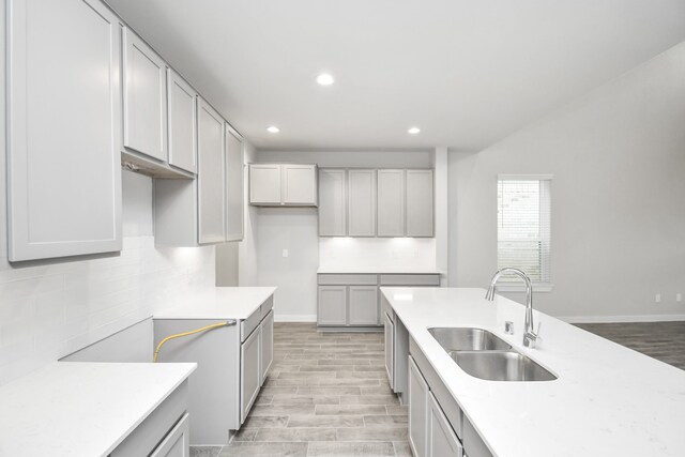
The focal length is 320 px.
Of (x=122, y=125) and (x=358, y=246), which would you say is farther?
(x=358, y=246)

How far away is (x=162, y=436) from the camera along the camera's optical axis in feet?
3.94

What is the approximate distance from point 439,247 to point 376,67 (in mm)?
3012

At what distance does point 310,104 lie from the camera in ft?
10.1

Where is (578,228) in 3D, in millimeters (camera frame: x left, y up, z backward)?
(-3747, 0, -5070)

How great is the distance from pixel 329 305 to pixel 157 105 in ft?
11.3

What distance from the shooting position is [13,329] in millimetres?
1244

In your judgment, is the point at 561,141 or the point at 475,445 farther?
the point at 561,141

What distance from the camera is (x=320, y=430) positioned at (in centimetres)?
234

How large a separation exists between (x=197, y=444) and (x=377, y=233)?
330 cm

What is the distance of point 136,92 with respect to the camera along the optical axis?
1.52 m

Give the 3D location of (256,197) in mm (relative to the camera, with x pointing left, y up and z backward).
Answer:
(1211, 436, -4488)

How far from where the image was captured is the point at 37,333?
4.40 ft

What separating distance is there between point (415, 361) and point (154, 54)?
2.25m

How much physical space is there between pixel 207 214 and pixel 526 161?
15.7ft

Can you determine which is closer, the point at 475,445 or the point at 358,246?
the point at 475,445

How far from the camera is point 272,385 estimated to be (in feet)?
9.84

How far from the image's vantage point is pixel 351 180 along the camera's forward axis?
4.76 metres

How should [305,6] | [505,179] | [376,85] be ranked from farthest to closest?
[505,179] > [376,85] > [305,6]

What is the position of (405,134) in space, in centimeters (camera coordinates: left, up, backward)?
(-80, 120, -407)

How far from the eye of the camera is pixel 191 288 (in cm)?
274

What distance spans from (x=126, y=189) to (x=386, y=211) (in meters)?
3.42

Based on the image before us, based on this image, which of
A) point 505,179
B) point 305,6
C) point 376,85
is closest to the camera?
point 305,6
